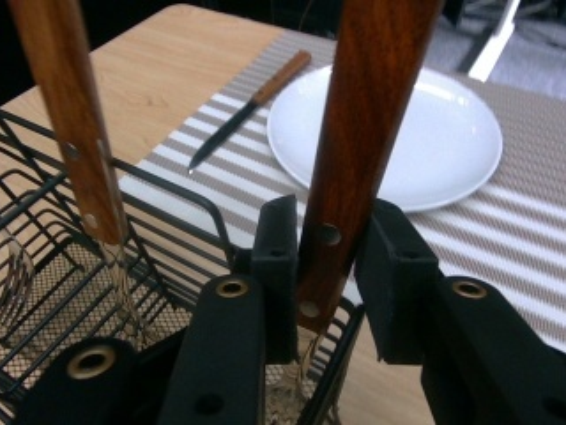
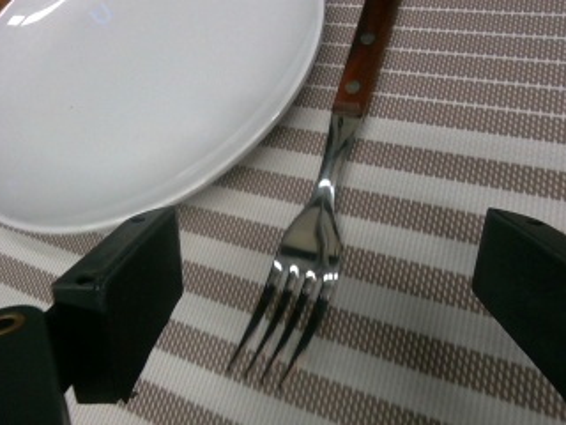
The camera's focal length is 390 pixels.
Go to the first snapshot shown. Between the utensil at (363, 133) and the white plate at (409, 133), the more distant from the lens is the white plate.
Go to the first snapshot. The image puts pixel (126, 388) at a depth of fifty-three millimetres.
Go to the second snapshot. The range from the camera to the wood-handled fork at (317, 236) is one hundred forty-two millimetres.
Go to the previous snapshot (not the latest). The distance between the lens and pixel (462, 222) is two hundred ninety millimetres.
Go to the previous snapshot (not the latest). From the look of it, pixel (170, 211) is three hundred ten millimetres from the camera.
